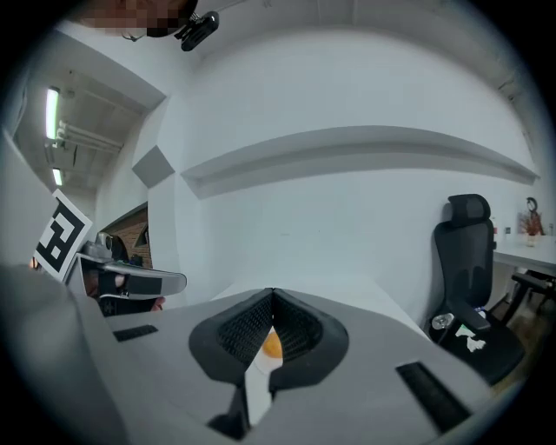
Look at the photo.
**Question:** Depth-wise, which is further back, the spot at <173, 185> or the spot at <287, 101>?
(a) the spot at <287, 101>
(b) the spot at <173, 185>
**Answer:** b

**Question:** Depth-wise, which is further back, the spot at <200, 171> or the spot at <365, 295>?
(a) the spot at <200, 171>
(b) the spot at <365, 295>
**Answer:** a

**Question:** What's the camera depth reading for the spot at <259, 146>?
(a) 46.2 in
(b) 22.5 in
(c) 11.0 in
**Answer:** b

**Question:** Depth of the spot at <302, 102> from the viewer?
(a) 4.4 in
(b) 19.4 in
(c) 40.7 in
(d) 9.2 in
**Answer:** b

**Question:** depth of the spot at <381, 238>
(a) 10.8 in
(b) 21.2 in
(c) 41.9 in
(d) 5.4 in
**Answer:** b

